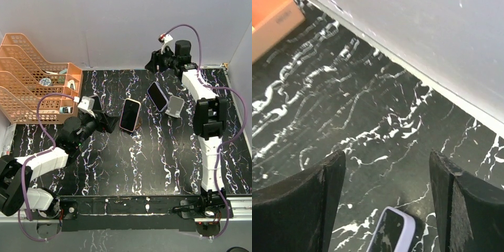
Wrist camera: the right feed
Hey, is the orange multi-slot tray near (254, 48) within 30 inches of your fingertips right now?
Yes.
